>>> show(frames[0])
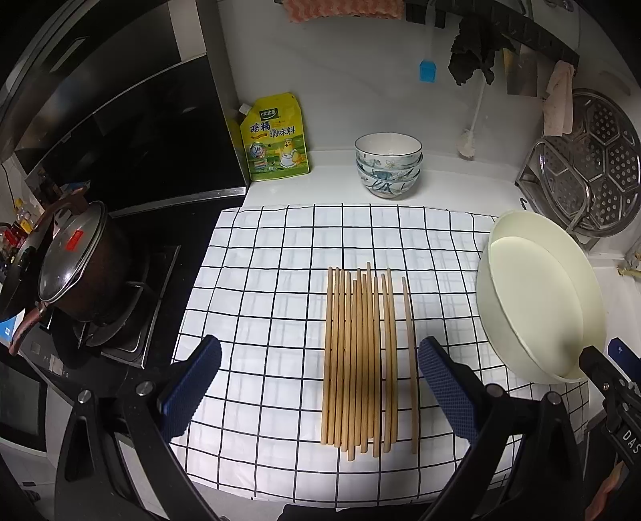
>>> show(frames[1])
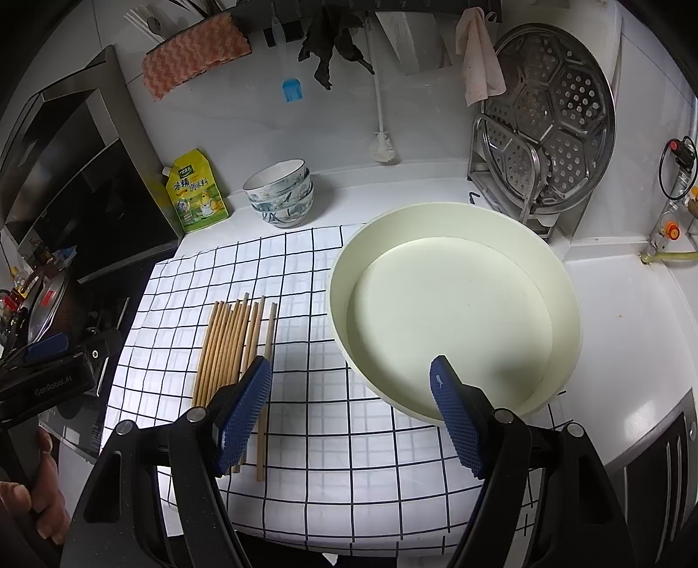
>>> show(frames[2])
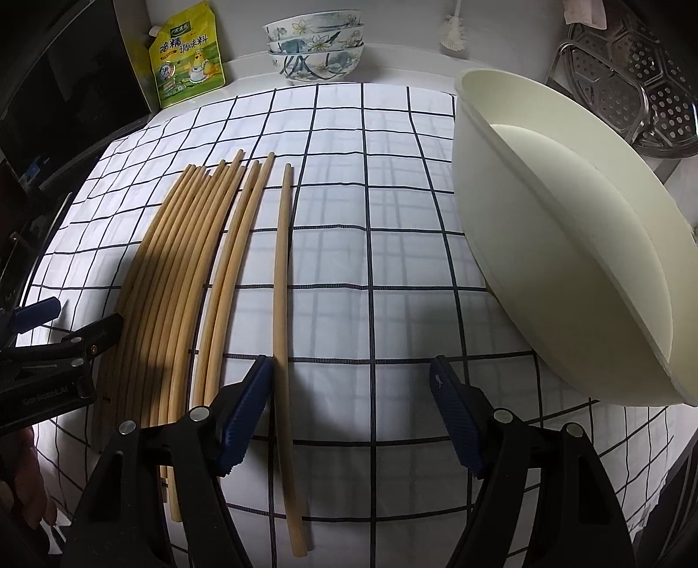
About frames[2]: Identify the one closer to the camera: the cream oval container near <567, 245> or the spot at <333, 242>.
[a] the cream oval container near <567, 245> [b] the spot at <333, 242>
[a] the cream oval container near <567, 245>
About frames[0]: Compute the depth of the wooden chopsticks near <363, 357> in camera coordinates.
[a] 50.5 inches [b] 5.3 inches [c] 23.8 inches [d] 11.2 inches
[d] 11.2 inches
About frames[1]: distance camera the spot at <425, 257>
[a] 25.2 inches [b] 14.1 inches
[b] 14.1 inches
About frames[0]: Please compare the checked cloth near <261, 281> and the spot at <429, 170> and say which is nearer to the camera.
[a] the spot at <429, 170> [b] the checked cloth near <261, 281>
[b] the checked cloth near <261, 281>
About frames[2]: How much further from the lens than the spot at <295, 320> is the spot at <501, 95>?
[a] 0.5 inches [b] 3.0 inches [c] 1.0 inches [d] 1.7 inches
[c] 1.0 inches
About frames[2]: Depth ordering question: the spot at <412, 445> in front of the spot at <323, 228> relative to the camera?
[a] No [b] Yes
[b] Yes
